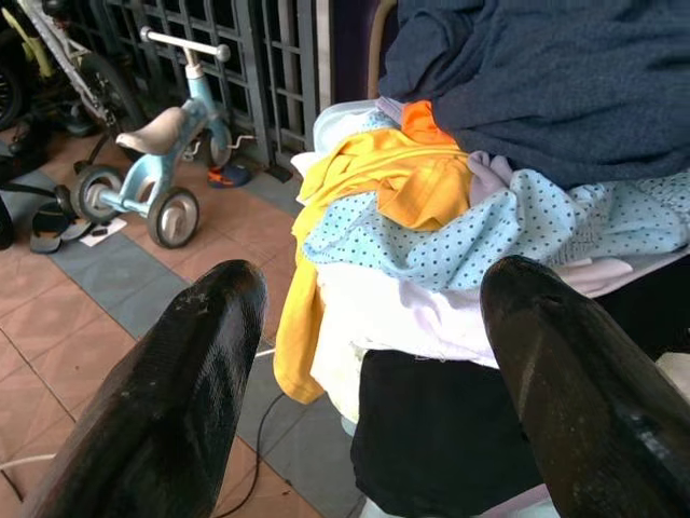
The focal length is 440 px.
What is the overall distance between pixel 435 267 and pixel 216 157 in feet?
4.55

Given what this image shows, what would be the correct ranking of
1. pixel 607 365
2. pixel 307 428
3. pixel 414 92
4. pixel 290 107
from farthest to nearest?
pixel 290 107 → pixel 307 428 → pixel 414 92 → pixel 607 365

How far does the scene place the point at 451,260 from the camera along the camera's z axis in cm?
22.8

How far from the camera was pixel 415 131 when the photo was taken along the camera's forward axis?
0.38m

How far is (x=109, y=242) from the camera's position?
4.203 ft

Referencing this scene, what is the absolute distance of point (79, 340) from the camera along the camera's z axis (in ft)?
3.45

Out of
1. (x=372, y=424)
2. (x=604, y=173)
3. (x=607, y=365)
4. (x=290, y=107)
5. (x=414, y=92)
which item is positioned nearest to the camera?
(x=607, y=365)

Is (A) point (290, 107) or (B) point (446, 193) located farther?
(A) point (290, 107)

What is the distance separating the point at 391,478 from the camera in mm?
306

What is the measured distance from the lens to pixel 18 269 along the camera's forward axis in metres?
1.21

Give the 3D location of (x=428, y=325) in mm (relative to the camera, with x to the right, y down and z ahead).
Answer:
(44, 37, 239)

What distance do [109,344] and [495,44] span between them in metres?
1.06

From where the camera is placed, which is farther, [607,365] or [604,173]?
[604,173]

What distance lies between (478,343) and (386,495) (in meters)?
0.16

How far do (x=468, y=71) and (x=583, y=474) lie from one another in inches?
13.38

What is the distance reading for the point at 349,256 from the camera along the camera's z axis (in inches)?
10.52

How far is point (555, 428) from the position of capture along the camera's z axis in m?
0.07

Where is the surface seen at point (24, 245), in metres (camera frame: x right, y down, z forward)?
(-0.943, -0.035, 1.273)

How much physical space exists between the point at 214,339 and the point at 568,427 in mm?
58

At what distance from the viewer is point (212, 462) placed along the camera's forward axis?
7.0 centimetres

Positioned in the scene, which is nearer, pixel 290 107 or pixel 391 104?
pixel 391 104

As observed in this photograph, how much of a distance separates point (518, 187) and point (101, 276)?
122.3cm

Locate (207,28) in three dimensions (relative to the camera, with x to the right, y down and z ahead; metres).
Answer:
(-0.444, -0.721, 1.380)
